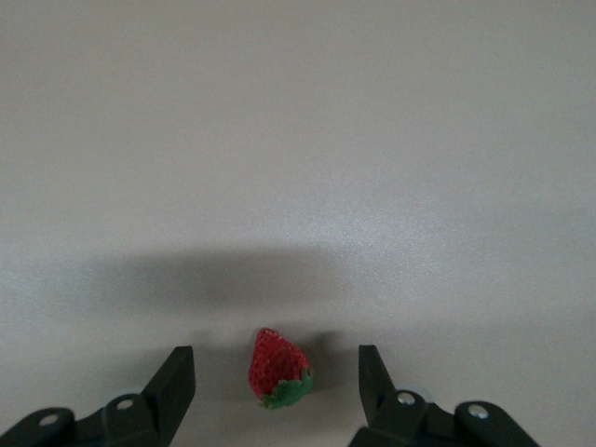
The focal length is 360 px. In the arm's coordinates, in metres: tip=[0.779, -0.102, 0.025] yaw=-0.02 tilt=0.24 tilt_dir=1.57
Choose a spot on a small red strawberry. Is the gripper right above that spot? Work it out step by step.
Small red strawberry: at (280, 372)
Spot straight below the gripper: (277, 350)
Gap right in the image ≈ 0.001 m
Gap up in the image ≈ -0.009 m
Image right, in the arm's axes = (cos(yaw), sin(yaw)) = (cos(-0.02), sin(-0.02)) = (1.000, -0.020)
Image up, in the arm's axes = (-sin(yaw), cos(yaw)) = (0.020, 1.000)
Move = gap right * image right + gap up * image up = 0.001 * (1.000, -0.020) + (-0.009) * (0.020, 1.000) = (0.001, -0.009) m
Goal = tip + move = (0.779, -0.102) + (0.001, -0.009) = (0.780, -0.111) m
Distance to move = sqrt(0.001^2 + (-0.009)^2) = 0.009 m
Lined up (within 0.02 m)? 0.009 < 0.02, so yes
